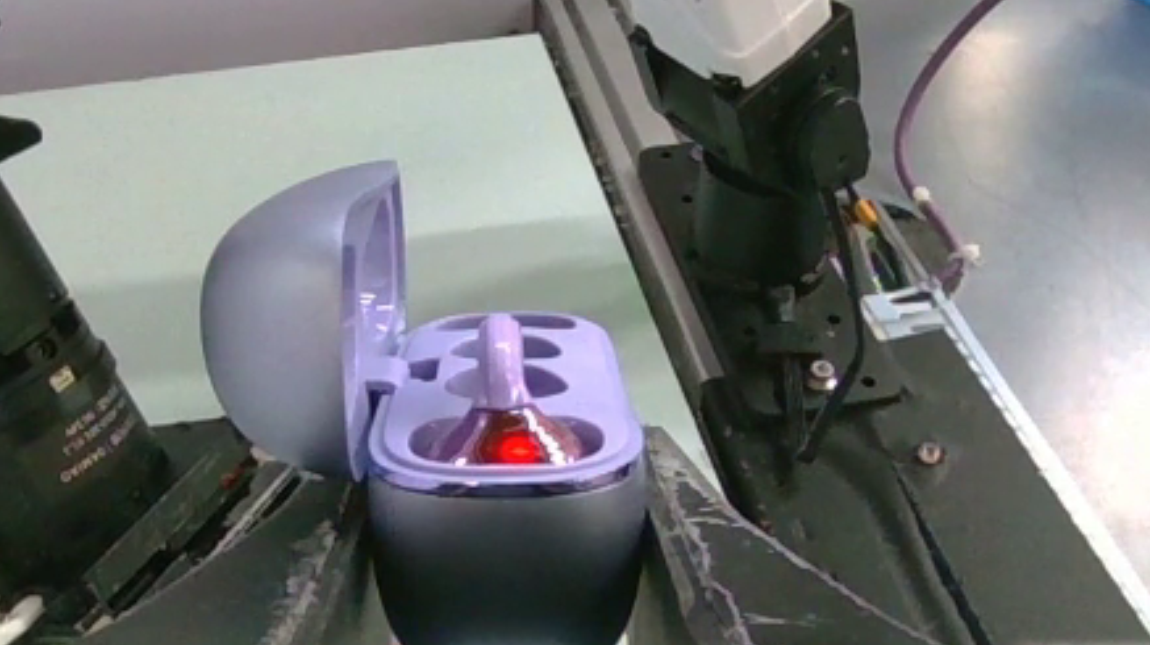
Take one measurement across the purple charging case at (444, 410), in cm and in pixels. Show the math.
Real size ≈ 5.6 cm
Endpoints: (279, 193), (618, 640)
Size in the image = √((618 - 279)² + (640 - 193)²) = 561 px
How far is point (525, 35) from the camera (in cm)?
73.0
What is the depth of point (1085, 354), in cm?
50.8
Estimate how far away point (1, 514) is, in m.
0.29
